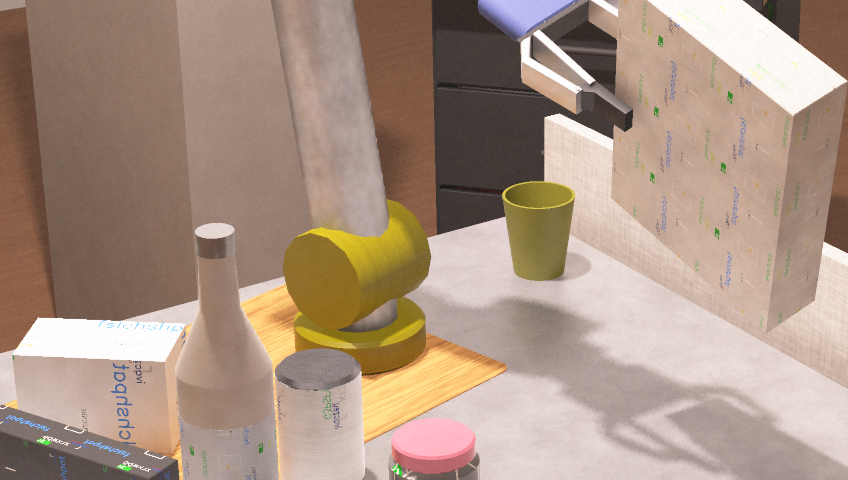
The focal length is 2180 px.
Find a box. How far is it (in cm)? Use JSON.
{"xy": [103, 378], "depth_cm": 192.7}
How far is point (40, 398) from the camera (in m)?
1.945
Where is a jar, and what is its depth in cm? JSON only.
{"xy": [434, 451], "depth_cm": 165.6}
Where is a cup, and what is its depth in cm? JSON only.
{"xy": [538, 228], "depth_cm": 224.3}
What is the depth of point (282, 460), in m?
1.878
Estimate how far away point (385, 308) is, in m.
2.092
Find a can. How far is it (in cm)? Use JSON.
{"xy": [320, 416], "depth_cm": 183.8}
